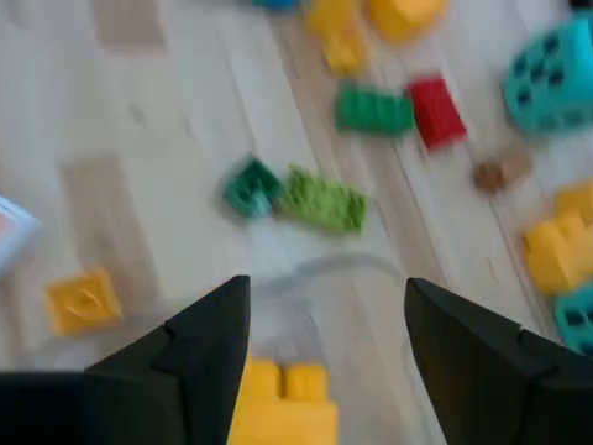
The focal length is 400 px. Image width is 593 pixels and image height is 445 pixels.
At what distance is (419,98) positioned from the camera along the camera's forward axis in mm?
349

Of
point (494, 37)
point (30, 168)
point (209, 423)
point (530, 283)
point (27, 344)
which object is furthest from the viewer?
point (494, 37)

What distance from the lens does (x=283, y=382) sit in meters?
0.244

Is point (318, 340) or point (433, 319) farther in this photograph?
point (318, 340)

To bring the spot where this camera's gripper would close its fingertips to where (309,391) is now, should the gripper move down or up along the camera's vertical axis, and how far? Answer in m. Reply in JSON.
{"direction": "down", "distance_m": 0.080}

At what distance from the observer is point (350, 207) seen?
29.5cm

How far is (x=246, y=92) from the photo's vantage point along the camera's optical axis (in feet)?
1.027

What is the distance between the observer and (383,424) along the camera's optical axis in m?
0.284

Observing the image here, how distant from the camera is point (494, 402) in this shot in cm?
6.7

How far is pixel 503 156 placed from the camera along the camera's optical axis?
35.4 centimetres

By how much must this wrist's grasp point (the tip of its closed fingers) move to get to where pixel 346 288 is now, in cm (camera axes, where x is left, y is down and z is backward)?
(-2.8, 3.0, -19.1)

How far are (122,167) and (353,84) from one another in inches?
8.02

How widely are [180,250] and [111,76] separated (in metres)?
0.134

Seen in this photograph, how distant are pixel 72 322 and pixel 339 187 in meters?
0.189

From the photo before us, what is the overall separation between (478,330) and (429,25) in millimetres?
394

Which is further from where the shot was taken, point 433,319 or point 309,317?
point 309,317

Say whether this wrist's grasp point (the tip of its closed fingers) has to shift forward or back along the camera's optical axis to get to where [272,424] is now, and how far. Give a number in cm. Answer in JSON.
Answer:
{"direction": "forward", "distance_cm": 11.4}

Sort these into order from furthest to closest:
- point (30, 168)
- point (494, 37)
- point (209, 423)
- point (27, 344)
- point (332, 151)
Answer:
point (494, 37) → point (332, 151) → point (30, 168) → point (27, 344) → point (209, 423)

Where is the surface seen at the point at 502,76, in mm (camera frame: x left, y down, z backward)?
(-215, -153, -419)

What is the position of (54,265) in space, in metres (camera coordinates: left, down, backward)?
(0.146, 0.026, -0.239)

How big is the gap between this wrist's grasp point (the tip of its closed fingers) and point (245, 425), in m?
0.148

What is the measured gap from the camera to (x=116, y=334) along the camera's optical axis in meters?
0.241

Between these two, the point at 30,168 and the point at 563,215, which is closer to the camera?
the point at 30,168

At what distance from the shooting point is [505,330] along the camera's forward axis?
2.89 inches

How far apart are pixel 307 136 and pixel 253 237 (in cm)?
9.5

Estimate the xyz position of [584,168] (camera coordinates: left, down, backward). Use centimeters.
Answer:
(-30.6, -5.7, -42.6)
